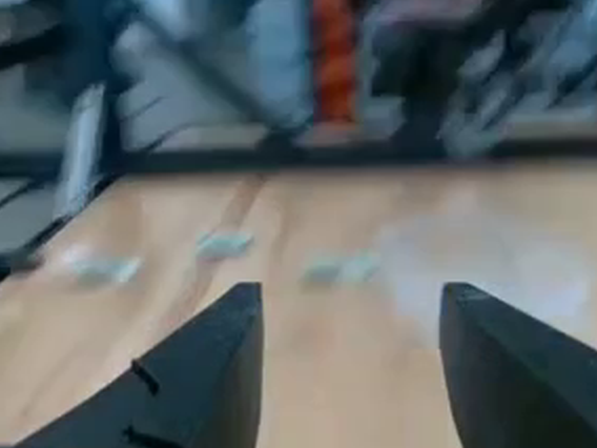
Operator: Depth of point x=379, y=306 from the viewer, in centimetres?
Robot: Approximately 48cm.
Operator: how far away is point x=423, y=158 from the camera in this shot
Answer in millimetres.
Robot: I'd estimate 743mm.
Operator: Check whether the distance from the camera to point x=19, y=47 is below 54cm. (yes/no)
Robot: no
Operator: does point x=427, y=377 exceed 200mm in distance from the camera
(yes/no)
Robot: yes
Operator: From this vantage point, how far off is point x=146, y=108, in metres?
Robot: 0.87m from the camera.
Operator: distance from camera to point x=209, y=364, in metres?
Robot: Roughly 0.08m.
